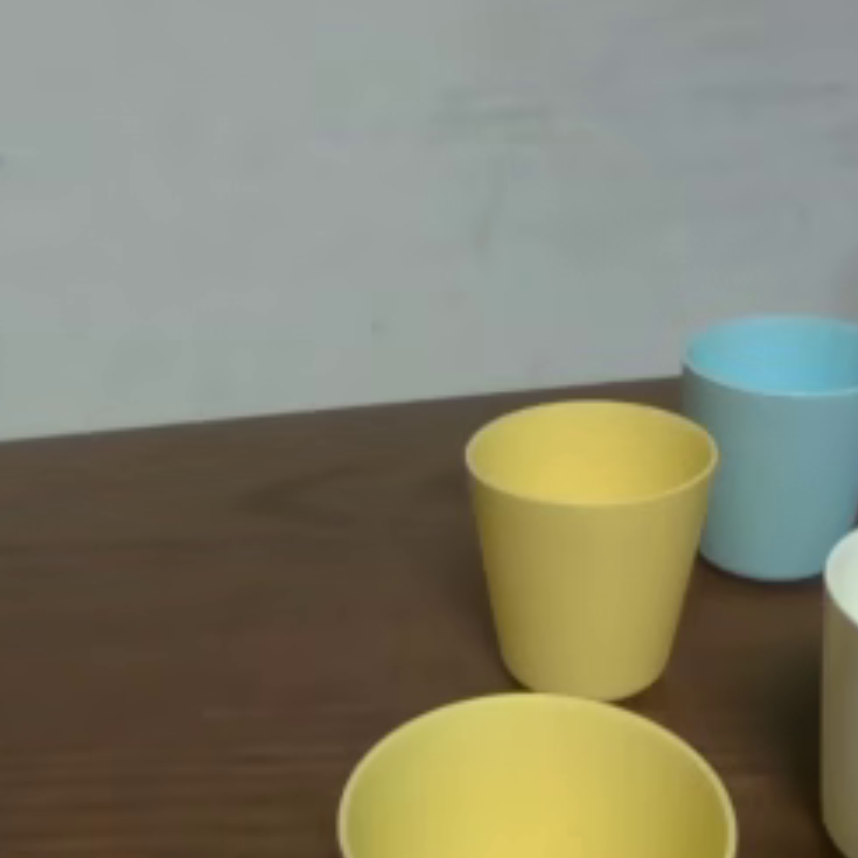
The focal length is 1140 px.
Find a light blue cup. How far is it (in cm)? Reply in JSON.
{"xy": [761, 407], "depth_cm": 38.3}
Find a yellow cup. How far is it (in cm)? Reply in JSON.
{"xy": [537, 817], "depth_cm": 26.7}
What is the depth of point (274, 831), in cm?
34.5
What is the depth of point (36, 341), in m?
0.585
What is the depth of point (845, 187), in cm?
55.0
